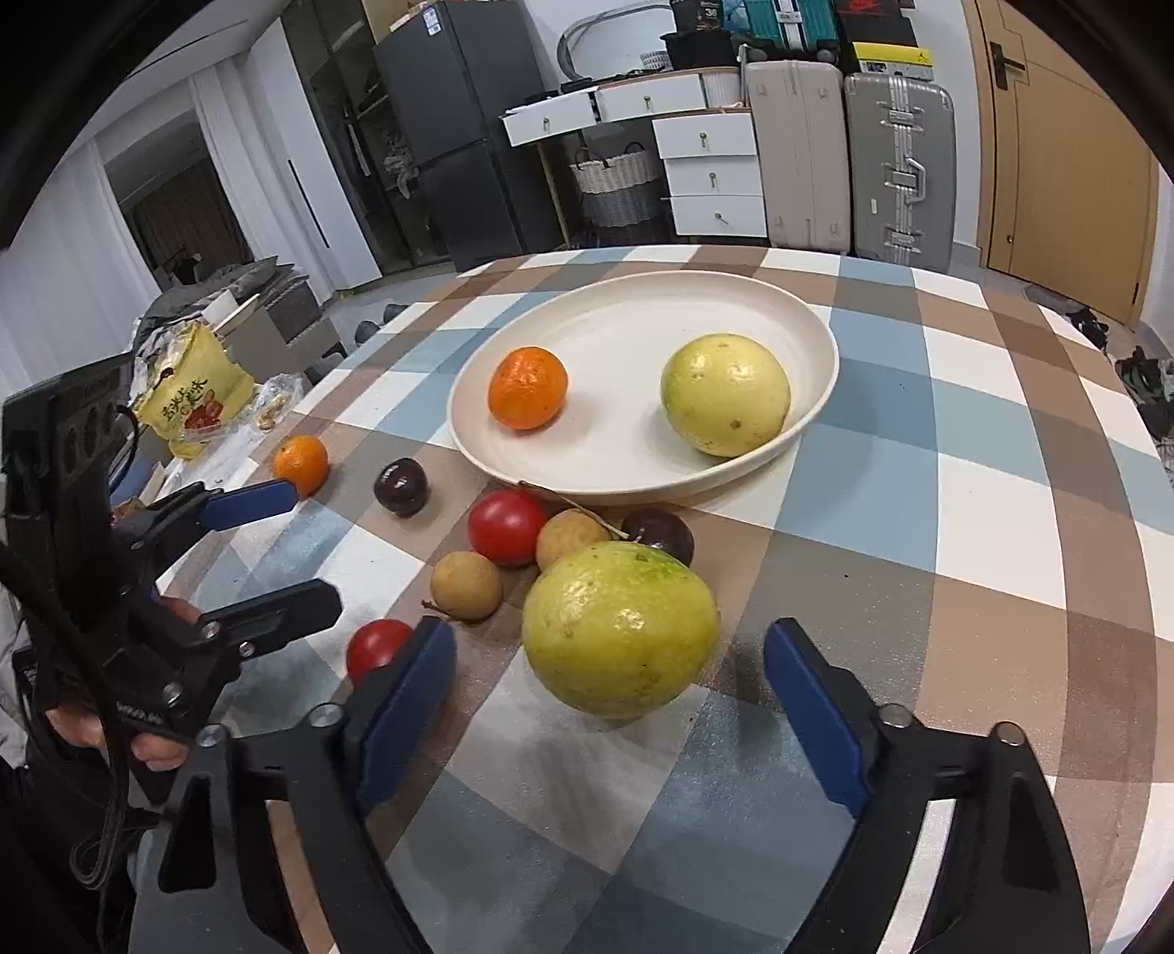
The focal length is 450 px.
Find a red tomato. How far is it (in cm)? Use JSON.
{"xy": [507, 528], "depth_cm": 16.9}
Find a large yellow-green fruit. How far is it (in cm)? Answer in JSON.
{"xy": [621, 635], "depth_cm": 10.8}
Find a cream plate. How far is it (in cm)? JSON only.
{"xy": [624, 439], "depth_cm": 22.2}
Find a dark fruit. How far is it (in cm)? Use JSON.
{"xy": [660, 531], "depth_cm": 15.7}
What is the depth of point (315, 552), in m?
0.22
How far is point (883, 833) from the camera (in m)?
0.04
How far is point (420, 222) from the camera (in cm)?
220.0
